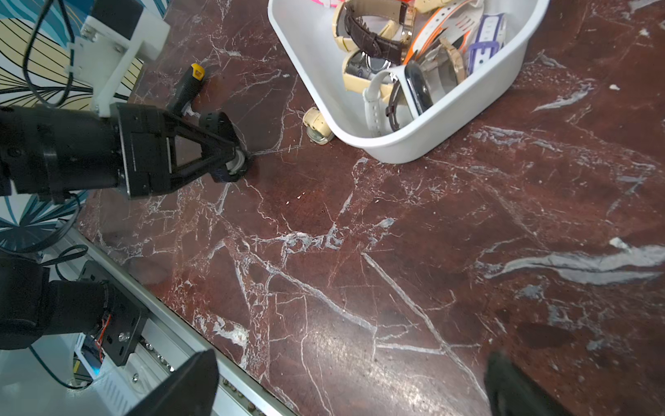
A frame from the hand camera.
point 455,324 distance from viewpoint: 20 centimetres
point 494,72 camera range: 17 centimetres
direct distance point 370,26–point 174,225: 35 centimetres
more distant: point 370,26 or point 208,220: point 208,220
